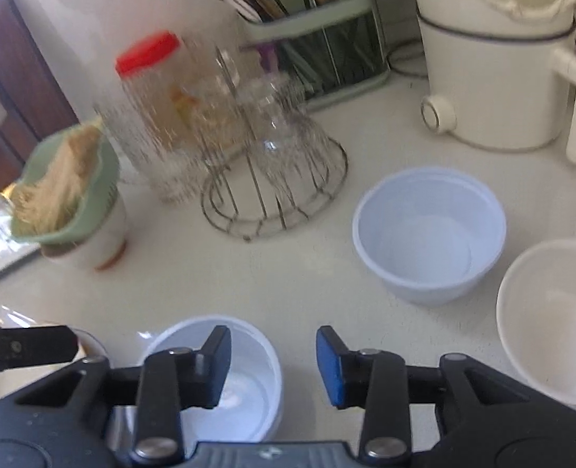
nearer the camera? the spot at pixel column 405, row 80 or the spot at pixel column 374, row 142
spot at pixel column 374, row 142
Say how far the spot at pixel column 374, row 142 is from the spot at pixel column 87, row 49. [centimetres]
42.0
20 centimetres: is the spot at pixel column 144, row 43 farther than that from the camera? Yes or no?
yes
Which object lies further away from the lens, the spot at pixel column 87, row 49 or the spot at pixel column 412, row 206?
spot at pixel column 87, row 49
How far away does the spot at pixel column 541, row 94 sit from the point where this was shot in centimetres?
29.3
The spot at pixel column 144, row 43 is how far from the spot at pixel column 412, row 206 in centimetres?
39.4
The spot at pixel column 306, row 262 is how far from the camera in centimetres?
34.5
